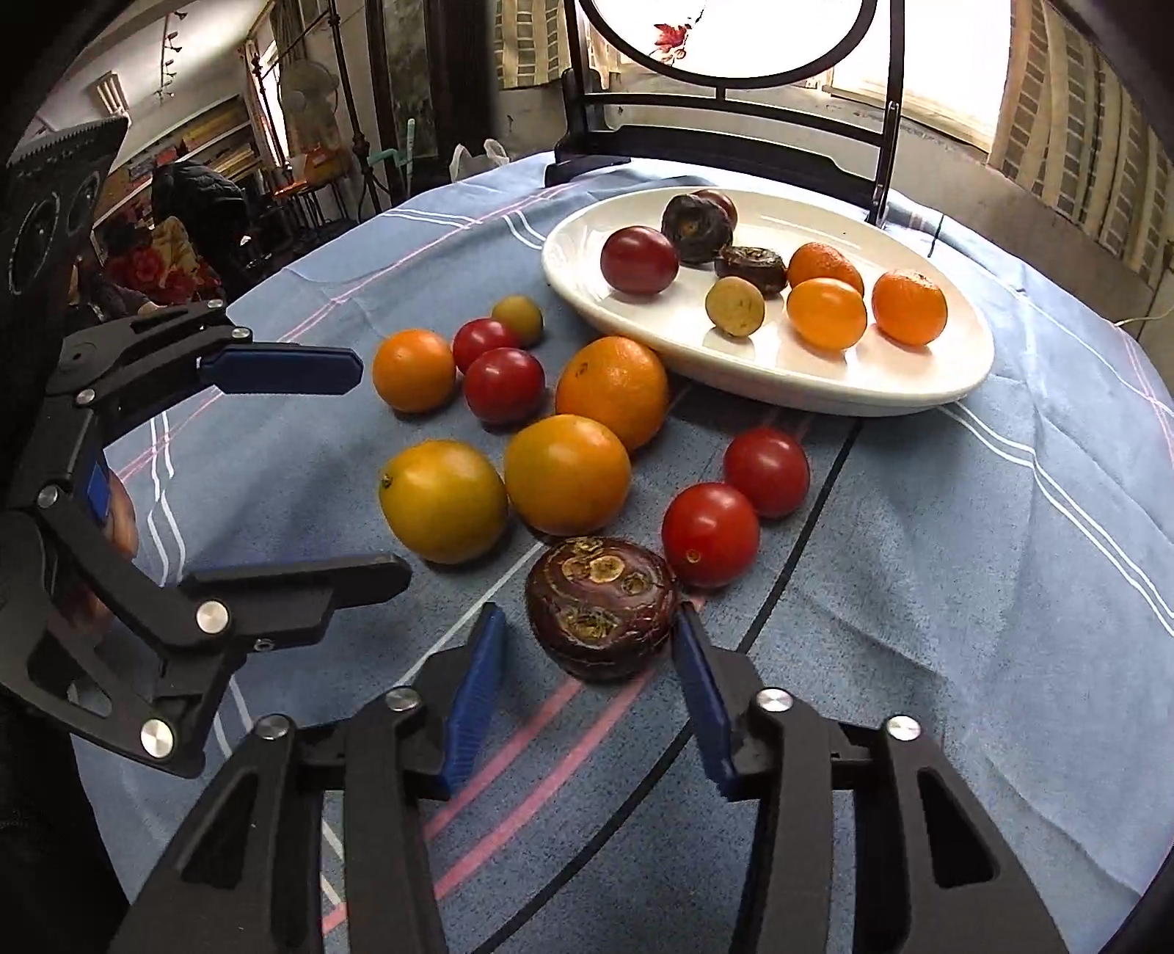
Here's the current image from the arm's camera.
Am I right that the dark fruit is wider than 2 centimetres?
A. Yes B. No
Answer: A.
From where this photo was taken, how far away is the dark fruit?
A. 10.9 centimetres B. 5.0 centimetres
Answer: A.
